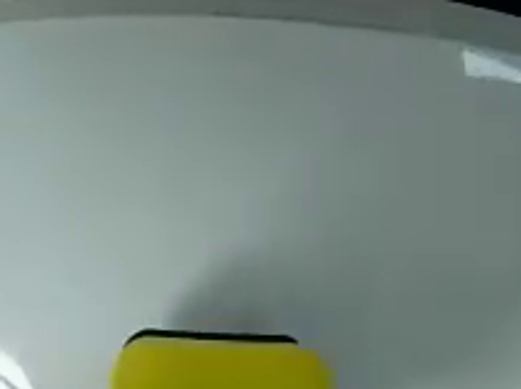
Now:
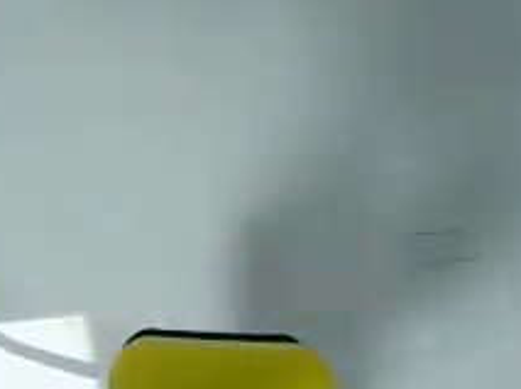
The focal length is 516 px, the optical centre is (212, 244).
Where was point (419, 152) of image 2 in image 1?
[76, 343]
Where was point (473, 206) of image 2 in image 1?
out of view
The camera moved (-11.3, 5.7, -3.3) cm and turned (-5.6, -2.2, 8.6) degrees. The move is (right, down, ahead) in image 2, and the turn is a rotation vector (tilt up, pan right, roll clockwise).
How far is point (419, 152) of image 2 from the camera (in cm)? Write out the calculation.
Same point in image 1: (76, 343)
Lens distortion: too large to triangulate
Depth ≈ 18.8 cm
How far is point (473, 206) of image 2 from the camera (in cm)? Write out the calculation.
Same point in image 1: out of view, so can't triangulate
Depth ≈ 18.9 cm
